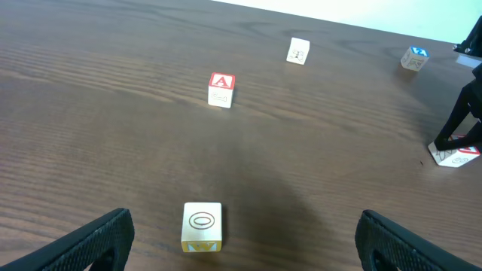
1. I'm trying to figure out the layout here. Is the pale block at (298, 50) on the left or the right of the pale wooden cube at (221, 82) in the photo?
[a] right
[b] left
a
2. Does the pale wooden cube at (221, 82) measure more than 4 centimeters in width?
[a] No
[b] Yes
a
